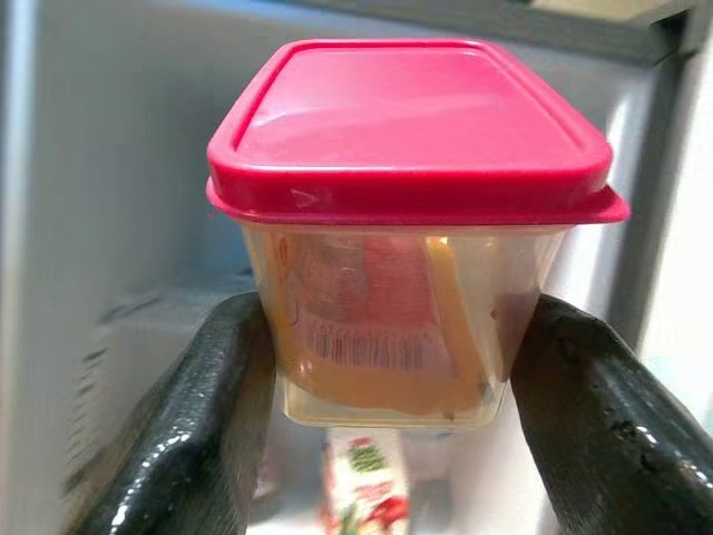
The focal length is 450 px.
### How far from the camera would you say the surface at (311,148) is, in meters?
0.067 meters.

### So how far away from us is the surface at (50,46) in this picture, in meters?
0.249 meters.

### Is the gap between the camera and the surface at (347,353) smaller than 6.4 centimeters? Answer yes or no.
No.

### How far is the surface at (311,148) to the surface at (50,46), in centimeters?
26.5 centimeters.

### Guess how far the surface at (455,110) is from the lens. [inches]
3.3 inches.

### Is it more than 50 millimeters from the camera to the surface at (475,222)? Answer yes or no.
Yes.

